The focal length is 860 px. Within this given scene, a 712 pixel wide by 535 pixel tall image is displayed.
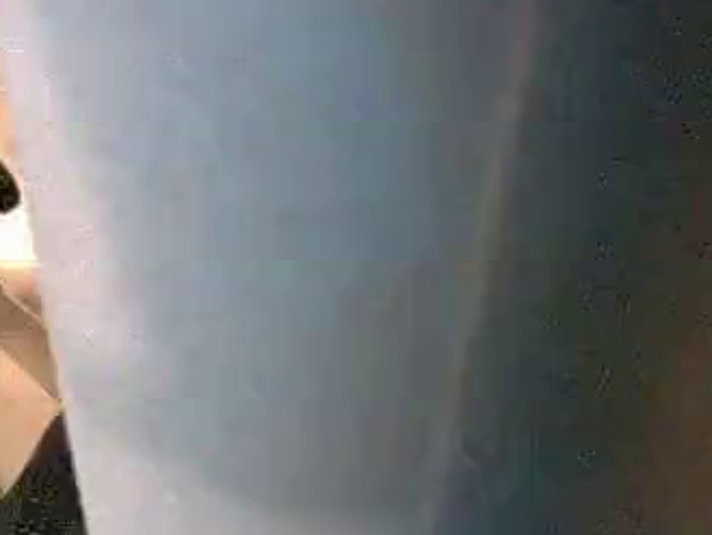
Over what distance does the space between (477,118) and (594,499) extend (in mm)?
25

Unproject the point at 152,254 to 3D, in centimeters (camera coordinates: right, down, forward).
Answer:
(-1.1, -0.1, 4.6)

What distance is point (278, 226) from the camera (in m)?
0.04

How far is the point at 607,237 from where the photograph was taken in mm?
42

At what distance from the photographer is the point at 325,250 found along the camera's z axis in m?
0.04

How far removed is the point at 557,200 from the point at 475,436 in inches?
0.55

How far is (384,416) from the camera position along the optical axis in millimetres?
47

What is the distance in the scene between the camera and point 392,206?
0.04 m

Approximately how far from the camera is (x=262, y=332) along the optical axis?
46 millimetres

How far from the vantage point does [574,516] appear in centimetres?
5.1

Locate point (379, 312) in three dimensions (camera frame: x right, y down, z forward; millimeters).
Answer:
(1, 2, 44)

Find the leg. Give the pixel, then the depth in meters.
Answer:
(288, 245), 0.043 meters

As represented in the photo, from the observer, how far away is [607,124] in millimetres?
40
